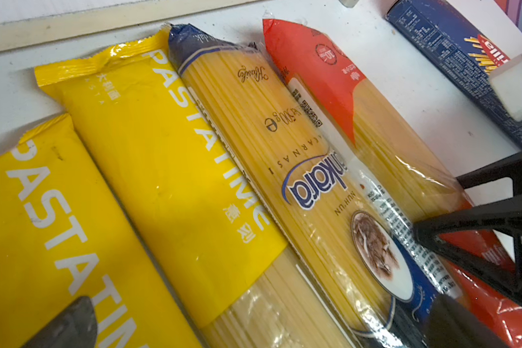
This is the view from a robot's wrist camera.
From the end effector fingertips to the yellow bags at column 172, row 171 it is 10.6 centimeters.
